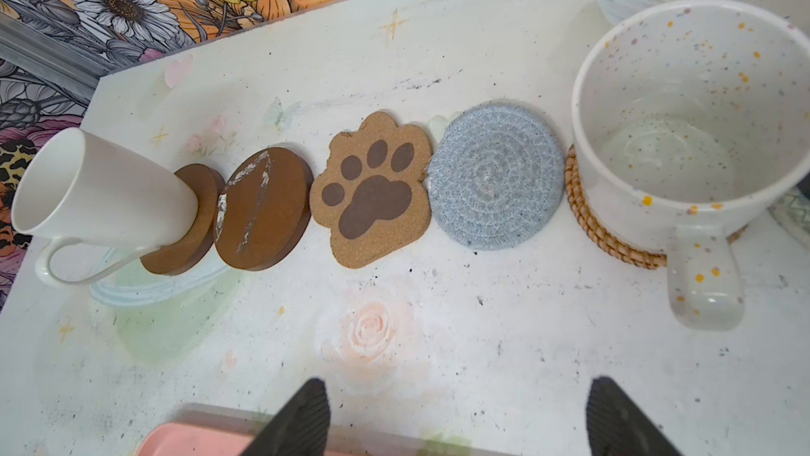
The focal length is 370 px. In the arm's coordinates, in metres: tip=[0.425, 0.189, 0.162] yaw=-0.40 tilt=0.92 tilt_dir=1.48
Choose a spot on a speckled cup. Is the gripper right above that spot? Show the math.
Speckled cup: pixel (703, 96)
Where the gripper would land: (547, 368)
Offset right in the image ≈ 0.104 m
Offset up in the image ≈ 0.127 m
Image right, in the arm's axes = (cos(yaw), sin(yaw)) = (cos(-0.40), sin(-0.40)) = (0.921, -0.389)
Image up, in the arm's axes = (-sin(yaw), cos(yaw)) = (0.389, 0.921)
Move = offset right × image right + offset up × image up = 0.104 × (0.921, -0.389) + 0.127 × (0.389, 0.921) = (0.145, 0.077) m
Target = tip + move = (0.425, 0.189) + (0.145, 0.077) = (0.570, 0.266) m
Length of the move = √(0.145² + 0.077²) = 0.164 m
Lined up (within 0.02 m)? 0.164 ≥ 0.02, so no
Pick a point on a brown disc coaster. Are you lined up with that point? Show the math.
Brown disc coaster: pixel (261, 219)
Where the gripper would land: (547, 368)
Offset right in the image ≈ -0.240 m
Offset up in the image ≈ 0.113 m
Image right, in the arm's axes = (cos(yaw), sin(yaw)) = (cos(-0.40), sin(-0.40)) = (0.921, -0.389)
Image up, in the arm's axes = (-sin(yaw), cos(yaw)) = (0.389, 0.921)
Move = offset right × image right + offset up × image up = -0.240 × (0.921, -0.389) + 0.113 × (0.389, 0.921) = (-0.177, 0.197) m
Target = tip + move = (0.425, 0.189) + (-0.177, 0.197) = (0.248, 0.386) m
Length of the move = √((-0.177)² + 0.197²) = 0.265 m
Lined up (within 0.02 m)? 0.265 ≥ 0.02, so no
